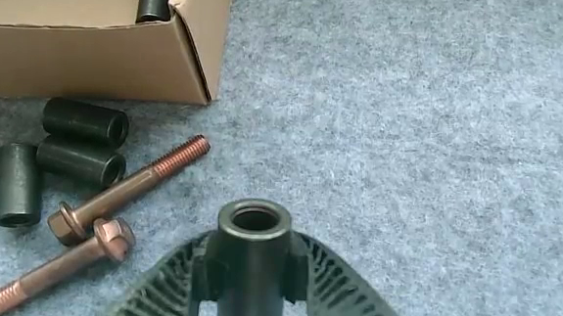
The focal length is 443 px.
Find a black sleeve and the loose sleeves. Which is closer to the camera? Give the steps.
Black sleeve: pixel (251, 266), depth ≈ 10.9 cm
Loose sleeves: pixel (86, 121), depth ≈ 20.2 cm
Compare the depths: 10.9 < 20.2
Closer to the camera: black sleeve
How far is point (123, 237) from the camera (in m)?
0.182
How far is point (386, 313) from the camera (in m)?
0.092
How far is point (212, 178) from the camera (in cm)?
20.5
